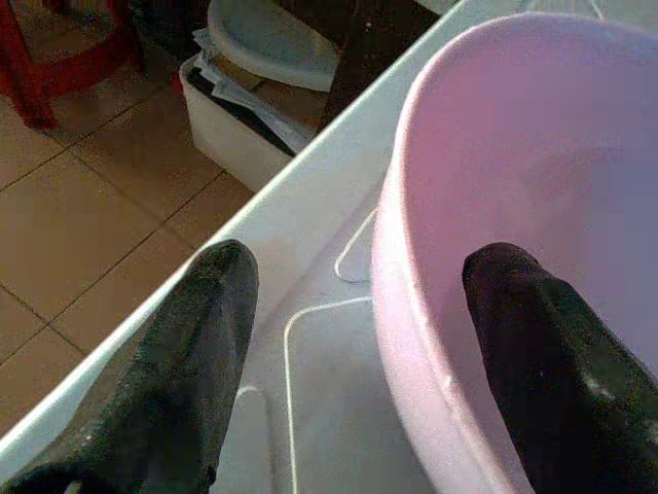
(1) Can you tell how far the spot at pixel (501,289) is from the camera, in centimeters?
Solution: Around 8.2 centimeters.
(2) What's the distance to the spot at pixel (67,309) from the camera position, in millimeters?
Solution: Around 741 millimeters.
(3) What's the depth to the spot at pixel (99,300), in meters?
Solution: Around 0.759 meters.
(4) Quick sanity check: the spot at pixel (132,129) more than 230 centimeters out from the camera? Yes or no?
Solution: No.
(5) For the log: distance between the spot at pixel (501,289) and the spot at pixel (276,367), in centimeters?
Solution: Around 5.6 centimeters.
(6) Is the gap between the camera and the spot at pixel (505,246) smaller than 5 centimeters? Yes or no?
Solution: No.
